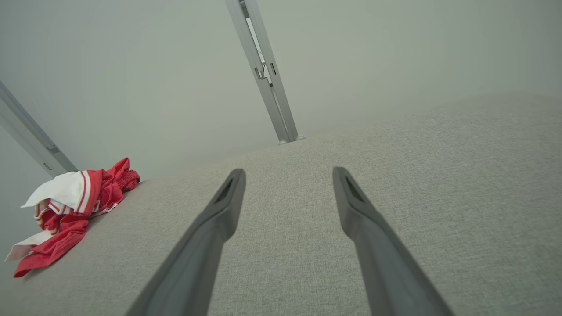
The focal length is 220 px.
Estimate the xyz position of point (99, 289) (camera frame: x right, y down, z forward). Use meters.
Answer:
(-0.245, 0.179, 0.281)

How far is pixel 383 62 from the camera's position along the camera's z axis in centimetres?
63.5

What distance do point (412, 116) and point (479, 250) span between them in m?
0.29

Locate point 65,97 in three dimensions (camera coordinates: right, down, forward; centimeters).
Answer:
(-82.0, -22.6, 79.6)

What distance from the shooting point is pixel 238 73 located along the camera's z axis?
2.276 feet

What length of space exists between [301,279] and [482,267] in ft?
0.49

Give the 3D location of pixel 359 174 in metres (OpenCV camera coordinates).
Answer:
(0.110, 0.024, 0.301)

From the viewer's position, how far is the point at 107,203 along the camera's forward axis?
47.5cm

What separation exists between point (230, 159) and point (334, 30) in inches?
18.11

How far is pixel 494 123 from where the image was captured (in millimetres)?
311

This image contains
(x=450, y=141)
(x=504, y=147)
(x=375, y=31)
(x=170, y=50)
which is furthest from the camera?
(x=170, y=50)

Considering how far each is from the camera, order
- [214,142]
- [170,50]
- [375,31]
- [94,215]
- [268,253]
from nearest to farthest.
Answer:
[268,253], [94,215], [375,31], [170,50], [214,142]

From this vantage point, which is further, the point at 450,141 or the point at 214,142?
the point at 214,142

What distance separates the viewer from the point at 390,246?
0.07 meters

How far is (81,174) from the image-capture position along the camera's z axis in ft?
1.64

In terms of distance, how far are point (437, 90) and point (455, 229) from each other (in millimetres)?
622

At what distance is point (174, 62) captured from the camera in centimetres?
69.4

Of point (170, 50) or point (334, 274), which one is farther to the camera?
point (170, 50)

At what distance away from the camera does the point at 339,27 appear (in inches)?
23.69

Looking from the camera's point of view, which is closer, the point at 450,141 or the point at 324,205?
the point at 324,205

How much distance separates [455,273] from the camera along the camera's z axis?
0.558 ft

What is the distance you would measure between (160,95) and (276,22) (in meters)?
0.47

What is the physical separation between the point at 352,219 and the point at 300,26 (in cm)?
65.6
